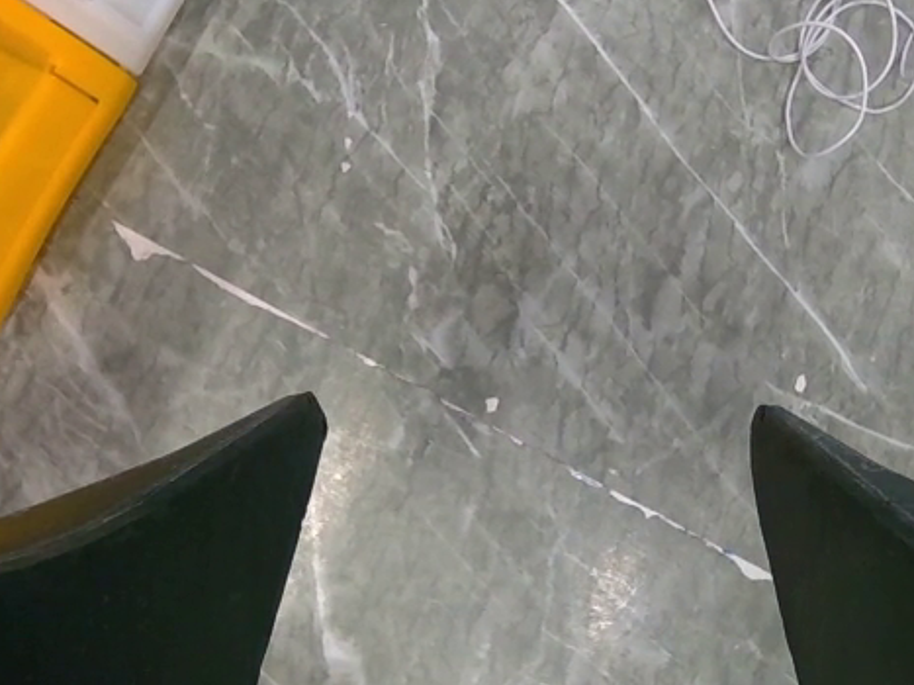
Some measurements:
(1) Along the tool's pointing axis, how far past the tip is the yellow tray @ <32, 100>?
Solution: 155 mm.
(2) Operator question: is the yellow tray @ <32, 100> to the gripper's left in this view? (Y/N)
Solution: Y.
